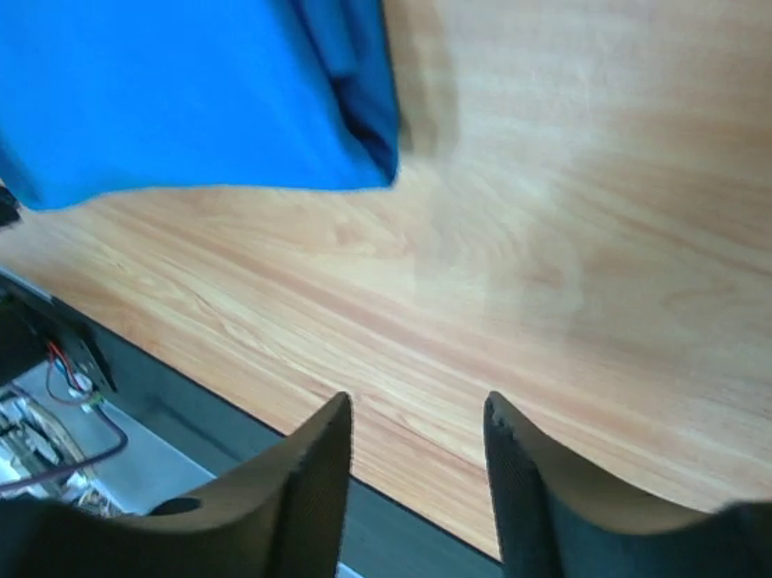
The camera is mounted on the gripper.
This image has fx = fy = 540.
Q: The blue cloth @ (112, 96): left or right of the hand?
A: Left.
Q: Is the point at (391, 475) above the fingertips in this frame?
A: No.
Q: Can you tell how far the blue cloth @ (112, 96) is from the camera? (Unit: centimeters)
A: 15.9 centimeters.
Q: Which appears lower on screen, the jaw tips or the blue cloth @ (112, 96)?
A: The jaw tips.
